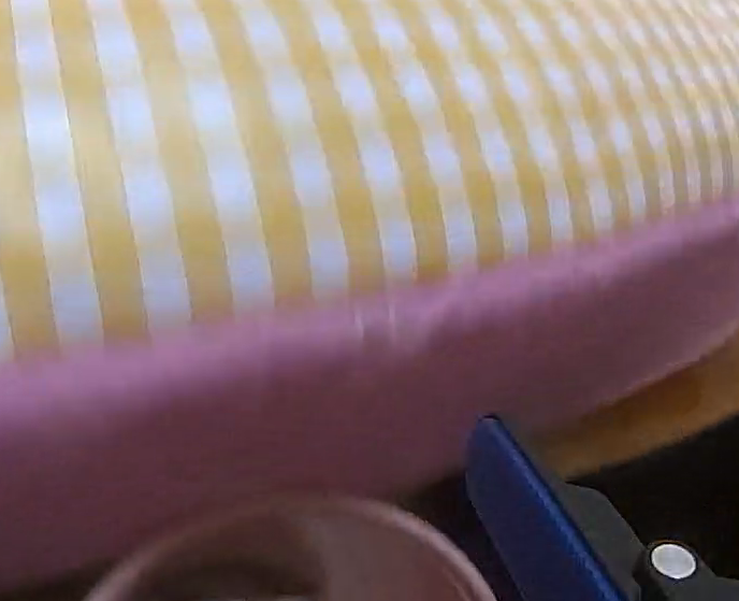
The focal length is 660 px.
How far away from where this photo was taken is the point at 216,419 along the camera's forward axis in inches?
6.73

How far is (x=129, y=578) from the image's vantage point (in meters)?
0.286

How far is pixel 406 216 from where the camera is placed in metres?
0.180

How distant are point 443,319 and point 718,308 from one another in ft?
0.891

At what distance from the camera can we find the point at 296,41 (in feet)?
0.591

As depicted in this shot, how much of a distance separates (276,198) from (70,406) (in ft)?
0.236

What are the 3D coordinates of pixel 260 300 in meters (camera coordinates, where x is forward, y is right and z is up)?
(0.160, -0.027, 0.000)

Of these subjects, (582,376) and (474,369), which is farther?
(582,376)

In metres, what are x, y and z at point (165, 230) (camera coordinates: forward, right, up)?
(0.148, -0.047, 0.016)

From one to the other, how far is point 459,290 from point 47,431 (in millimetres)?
118

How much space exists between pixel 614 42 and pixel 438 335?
15.0cm

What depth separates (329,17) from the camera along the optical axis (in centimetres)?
18.9

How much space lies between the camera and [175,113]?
156mm

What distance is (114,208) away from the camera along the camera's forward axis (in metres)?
0.143

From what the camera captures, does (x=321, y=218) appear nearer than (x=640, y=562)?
No

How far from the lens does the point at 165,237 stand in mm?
148

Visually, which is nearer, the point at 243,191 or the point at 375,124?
the point at 243,191
